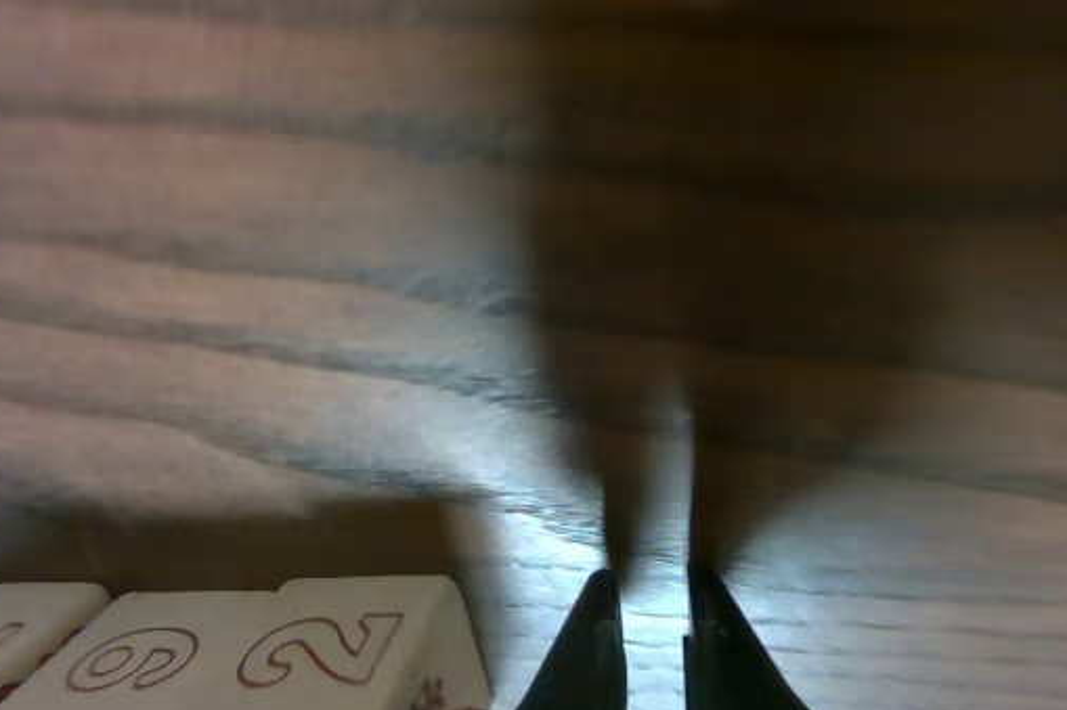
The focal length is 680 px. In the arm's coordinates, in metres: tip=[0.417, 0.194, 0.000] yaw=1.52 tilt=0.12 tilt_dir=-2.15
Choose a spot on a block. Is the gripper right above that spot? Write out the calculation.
Block: at (26, 616)
Spot straight below the gripper: (635, 596)
Offset right in the picture ~ -0.094 m
Offset up in the picture ~ -0.007 m
Picture right, in the arm's axes = (cos(yaw), sin(yaw)) = (cos(1.52), sin(1.52)) = (0.051, 0.999)
Picture up, in the arm's axes = (-sin(yaw), cos(yaw)) = (-0.999, 0.051)
Move = offset right * picture right + offset up * picture up = -0.094 * (0.051, 0.999) + (-0.007) * (-0.999, 0.051) = (0.002, -0.094) m
New position = tip + move = (0.417, 0.194) + (0.002, -0.094) = (0.419, 0.100) m
Length of the move = sqrt(0.002**2 + (-0.094)**2) = 0.094 m
Lined up (within 0.02 m)? 0.094 >= 0.02, so no
